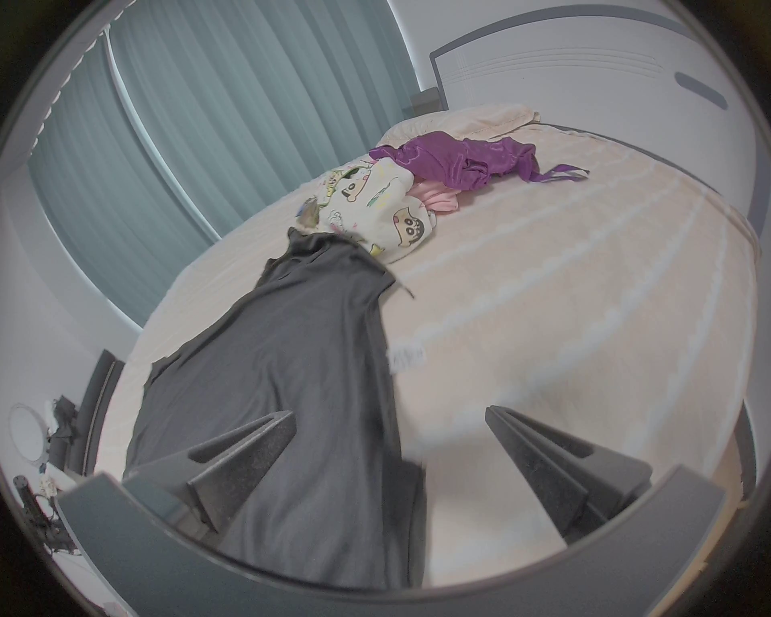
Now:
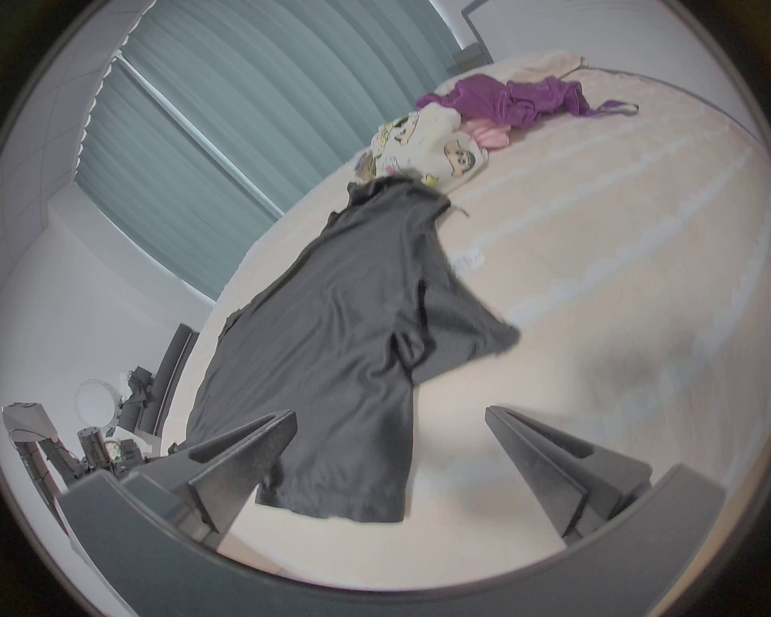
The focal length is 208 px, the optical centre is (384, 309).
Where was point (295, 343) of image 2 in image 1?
[230, 423]
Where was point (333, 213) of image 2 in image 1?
[270, 261]
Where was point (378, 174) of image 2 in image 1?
[321, 226]
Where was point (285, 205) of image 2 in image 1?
[222, 229]
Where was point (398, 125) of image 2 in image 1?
[347, 176]
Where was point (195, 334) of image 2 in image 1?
[119, 364]
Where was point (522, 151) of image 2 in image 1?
[470, 219]
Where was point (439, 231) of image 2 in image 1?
[382, 310]
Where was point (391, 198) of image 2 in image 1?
[333, 259]
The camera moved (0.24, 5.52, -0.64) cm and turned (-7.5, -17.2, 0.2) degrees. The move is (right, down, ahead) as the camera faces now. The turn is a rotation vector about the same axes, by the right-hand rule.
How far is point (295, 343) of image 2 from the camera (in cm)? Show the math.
In image 1: (230, 423)
Lens distortion: too large to triangulate
Estimated depth ≈ 23.6 cm
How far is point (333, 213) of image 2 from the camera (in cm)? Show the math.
In image 1: (270, 261)
Lens distortion: too large to triangulate
Estimated depth ≈ 38.7 cm
